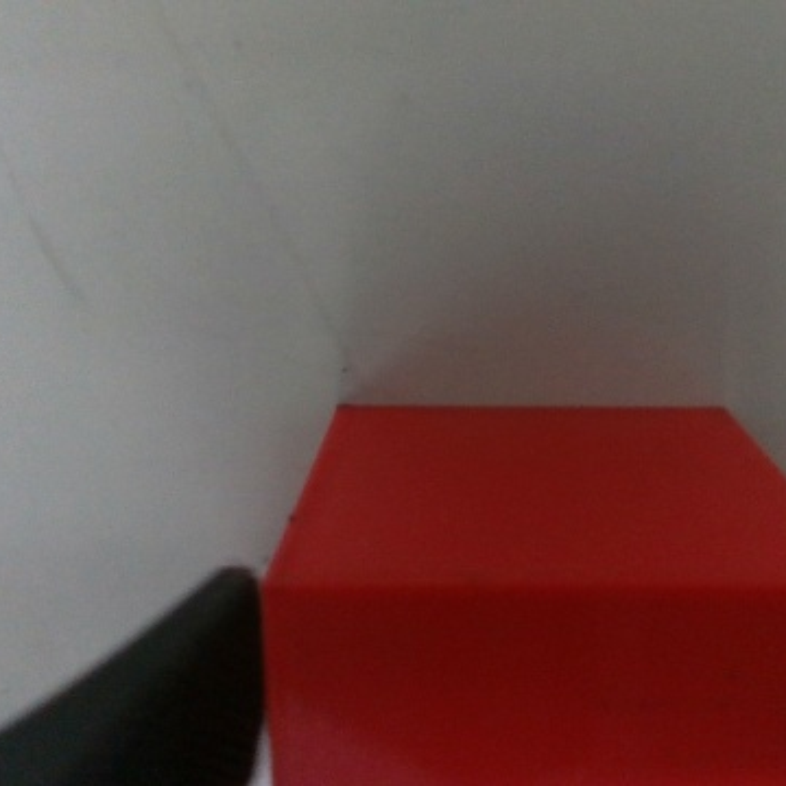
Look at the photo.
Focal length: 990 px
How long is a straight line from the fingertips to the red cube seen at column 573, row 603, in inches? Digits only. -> 1.5
